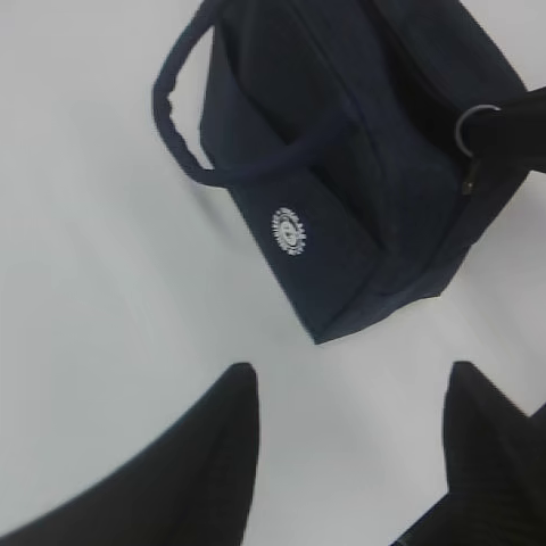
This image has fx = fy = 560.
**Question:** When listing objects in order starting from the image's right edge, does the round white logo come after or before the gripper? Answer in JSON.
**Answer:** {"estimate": "after"}

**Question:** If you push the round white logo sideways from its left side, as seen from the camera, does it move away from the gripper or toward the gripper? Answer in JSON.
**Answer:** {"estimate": "toward the gripper"}

